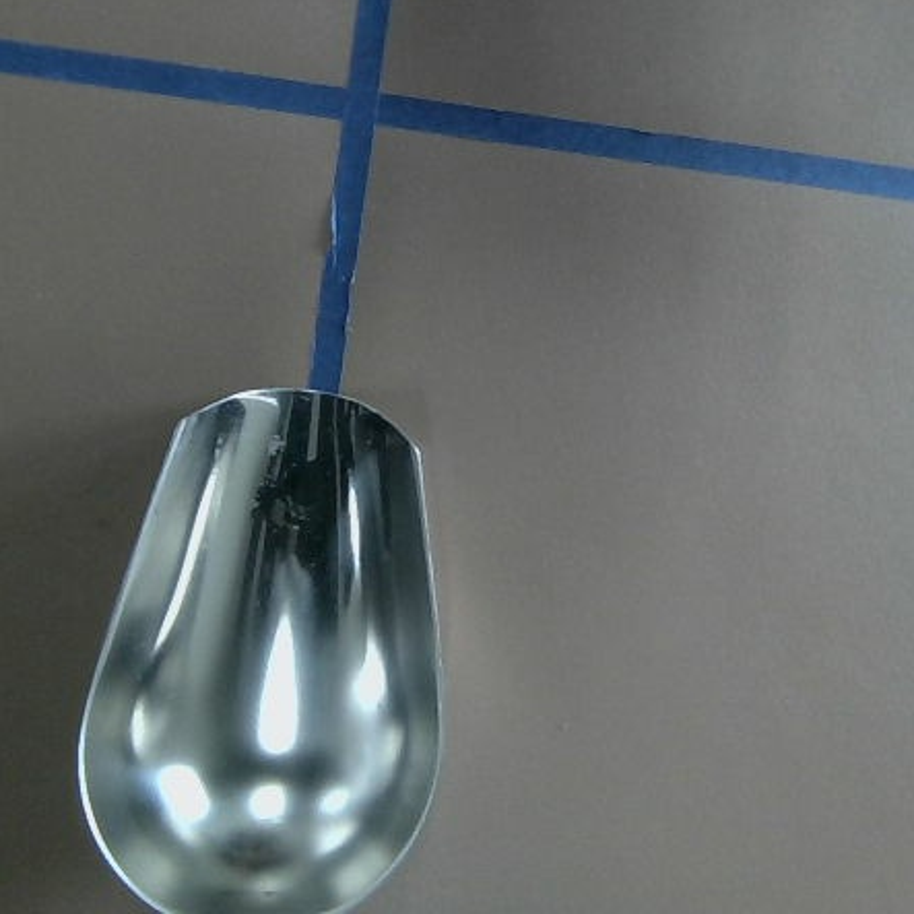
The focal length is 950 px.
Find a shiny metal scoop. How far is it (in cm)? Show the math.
Location: (258, 754)
Edge pixels: (104, 651), (436, 651)
Apparent span = 436 - 104 = 332 px
Real span ≈ 9.4 cm
Depth = focal length * real span / apparent span = 950 * 9.4 / 332 = 26.9 cm
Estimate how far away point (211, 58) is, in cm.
29.3
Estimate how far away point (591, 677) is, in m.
0.31
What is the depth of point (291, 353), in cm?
29.7
